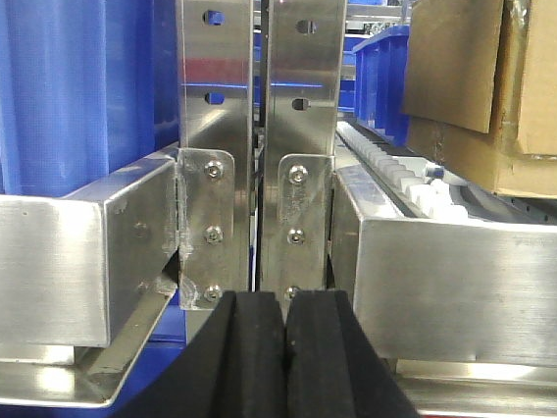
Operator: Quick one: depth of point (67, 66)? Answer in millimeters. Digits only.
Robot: 245
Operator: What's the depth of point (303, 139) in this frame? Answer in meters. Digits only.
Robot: 0.294
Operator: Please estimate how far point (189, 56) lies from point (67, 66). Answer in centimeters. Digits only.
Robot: 6.7
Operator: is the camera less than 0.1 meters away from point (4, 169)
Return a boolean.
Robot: False
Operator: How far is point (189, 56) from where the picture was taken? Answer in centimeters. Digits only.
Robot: 27.7
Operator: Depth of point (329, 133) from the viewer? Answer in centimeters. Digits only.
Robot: 31.3
